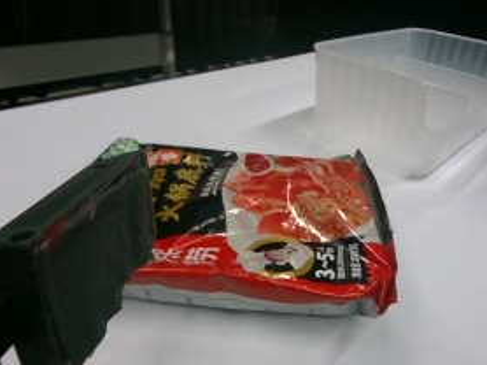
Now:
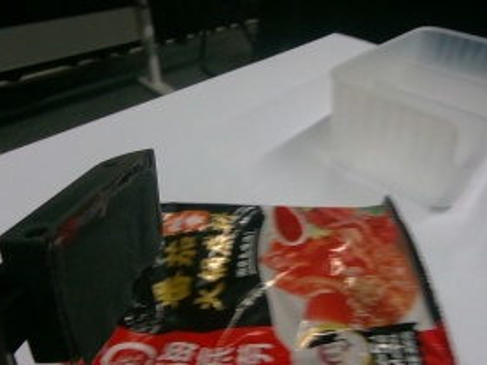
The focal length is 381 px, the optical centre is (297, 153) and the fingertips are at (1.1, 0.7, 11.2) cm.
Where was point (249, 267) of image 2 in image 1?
[212, 191]
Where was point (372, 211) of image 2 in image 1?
[340, 158]
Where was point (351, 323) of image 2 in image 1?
[300, 237]
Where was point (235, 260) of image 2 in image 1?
[201, 187]
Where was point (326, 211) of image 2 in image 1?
[296, 158]
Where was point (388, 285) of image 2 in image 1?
[341, 206]
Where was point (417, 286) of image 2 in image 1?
[374, 216]
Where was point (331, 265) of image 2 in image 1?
[290, 189]
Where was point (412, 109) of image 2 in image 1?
[386, 70]
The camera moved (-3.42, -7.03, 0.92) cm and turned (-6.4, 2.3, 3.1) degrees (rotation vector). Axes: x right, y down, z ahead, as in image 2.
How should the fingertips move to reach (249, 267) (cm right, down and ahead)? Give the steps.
In image 1: (212, 191)
Lens distortion: small
Corrected for the turn = (212, 191) rotated by (6.4, -2.3, -3.1) degrees = (197, 153)
Shift in y = 153 - 267 = -114 px
Pixels from centre = 153 - 153 = 0 px
Depth = (focal length * move down - pixels from centre * move ahead) / shift = (381 * (-7.03) - 0 * 0.92) / (-114) = (-2678.43 - 0) / (-114) = -2678.43 / (-114) = 23.5 cm
Right of the camera = (x - centre x) * depth / focal length = (249 - 297) * 23.5 / 381 = -3.0 cm
Down from the camera = (y - centre y) * depth / focal length = (267 - 153) * 23.5 / 381 = 7.0 cm
Offset = (right, down, depth) - fingertips = (-3.0, 7.0, 23.5) - (1.1, 0.7, 11.2) = (-4.1, 6.3, 12.3) cm
If I closed now, would that point be between the fingertips? no
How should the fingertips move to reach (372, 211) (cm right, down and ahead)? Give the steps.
In image 1: (340, 158)
Lens distortion: small
Corrected for the turn = (340, 158) rotated by (6.4, -2.3, -3.1) degrees = (324, 113)
Shift in y = 113 - 211 = -98 px
Pixels from centre = 113 - 153 = -40 px
Depth = (focal length * move down - pixels from centre * move ahead) / shift = (381 * (-7.03) - (-40) * 0.92) / (-98) = (-2678.43 - (-36.8)) / (-98) = -2641.63 / (-98) = 27.0 cm
Right of the camera = (x - centre x) * depth / focal length = (372 - 297) * 27.0 / 381 = 5.3 cm
Down from the camera = (y - centre y) * depth / focal length = (211 - 153) * 27.0 / 381 = 4.1 cm
Offset = (right, down, depth) - fingertips = (5.3, 4.1, 27.0) - (1.1, 0.7, 11.2) = (4.2, 3.4, 15.8) cm
If I closed now, would that point be between the fingertips? no
